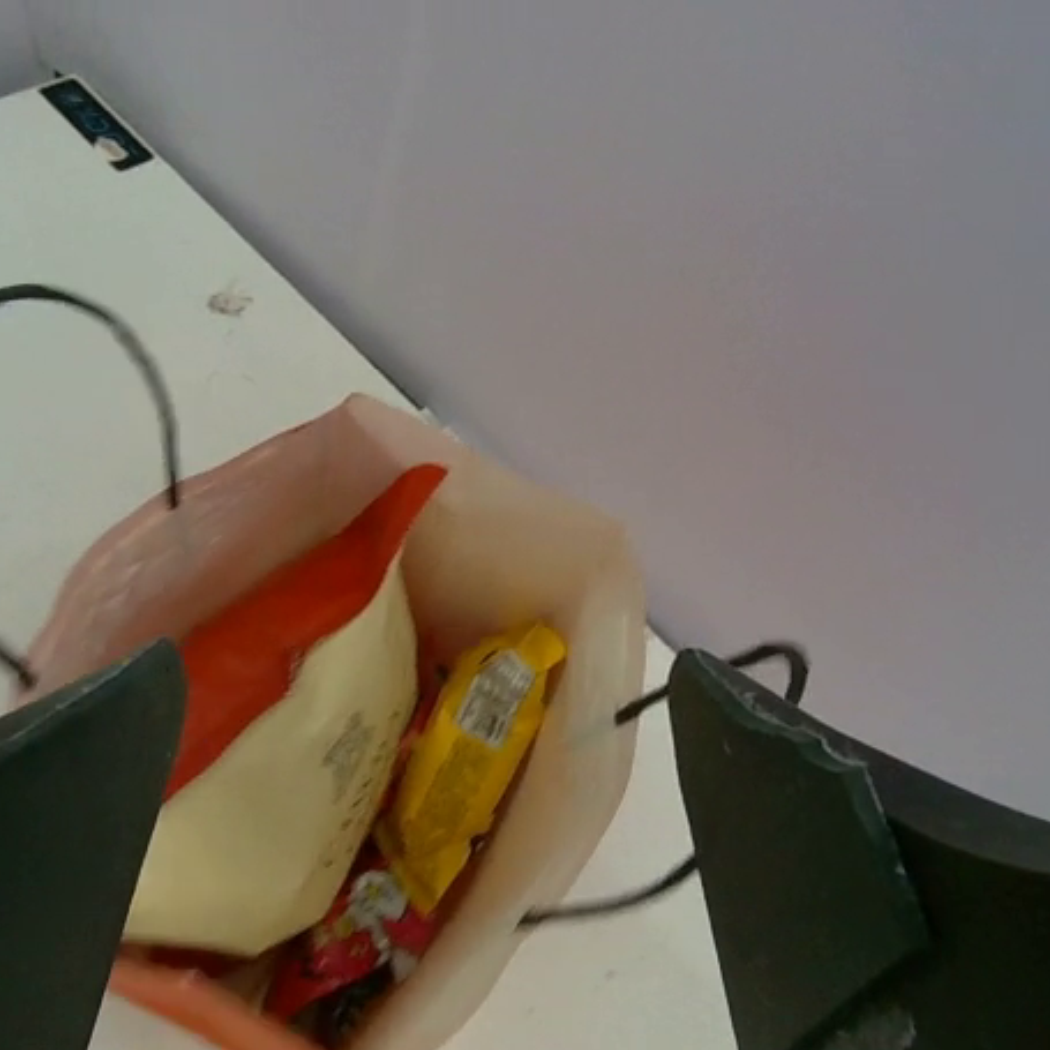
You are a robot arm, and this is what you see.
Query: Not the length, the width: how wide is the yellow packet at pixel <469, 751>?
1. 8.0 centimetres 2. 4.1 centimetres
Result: 2
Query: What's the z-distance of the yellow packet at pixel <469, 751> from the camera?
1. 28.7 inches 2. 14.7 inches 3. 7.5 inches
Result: 2
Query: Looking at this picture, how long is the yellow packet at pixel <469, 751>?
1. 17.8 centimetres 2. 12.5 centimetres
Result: 2
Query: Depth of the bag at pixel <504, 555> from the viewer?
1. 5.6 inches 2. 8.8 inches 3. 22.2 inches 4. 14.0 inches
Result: 4
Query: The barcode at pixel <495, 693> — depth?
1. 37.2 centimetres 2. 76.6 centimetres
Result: 1
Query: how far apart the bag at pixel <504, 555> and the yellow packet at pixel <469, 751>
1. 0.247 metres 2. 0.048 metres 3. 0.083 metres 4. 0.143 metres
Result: 3
